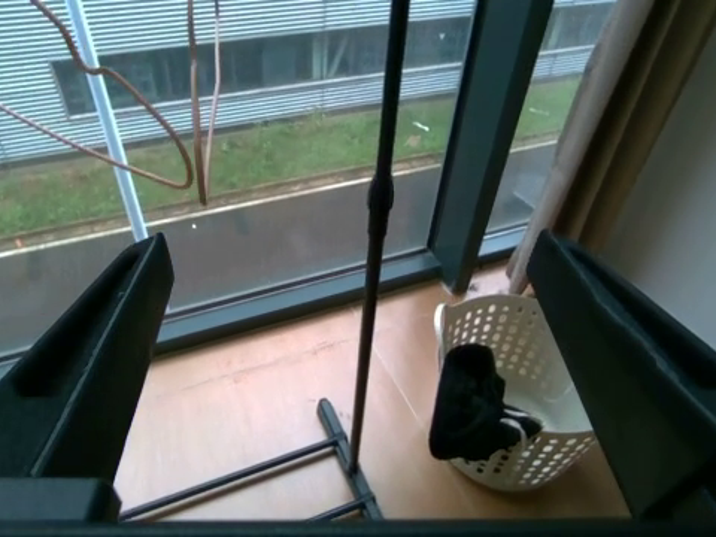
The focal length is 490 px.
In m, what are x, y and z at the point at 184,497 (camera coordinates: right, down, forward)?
(-0.331, 0.436, 0.899)

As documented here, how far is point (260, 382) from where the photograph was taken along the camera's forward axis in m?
1.076

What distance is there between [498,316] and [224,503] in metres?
0.693

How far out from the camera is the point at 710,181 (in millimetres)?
1227

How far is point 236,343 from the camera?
3.724ft

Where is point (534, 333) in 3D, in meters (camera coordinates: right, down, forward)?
(0.398, 0.146, 1.141)

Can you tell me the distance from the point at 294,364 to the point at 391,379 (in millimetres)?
229

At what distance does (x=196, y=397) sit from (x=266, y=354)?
0.185 metres

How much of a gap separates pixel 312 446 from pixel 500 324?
49.1 centimetres

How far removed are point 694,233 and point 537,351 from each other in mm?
529

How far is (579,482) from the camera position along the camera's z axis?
1.096 metres

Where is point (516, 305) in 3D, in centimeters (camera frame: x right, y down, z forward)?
(34.7, 7.9, 110.4)

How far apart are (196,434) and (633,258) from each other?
4.162 feet

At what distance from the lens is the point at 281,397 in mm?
1062

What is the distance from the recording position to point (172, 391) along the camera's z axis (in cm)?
102.8

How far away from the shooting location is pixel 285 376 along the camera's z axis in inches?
43.17

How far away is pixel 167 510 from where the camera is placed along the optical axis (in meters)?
0.902

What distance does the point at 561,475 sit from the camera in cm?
108.8
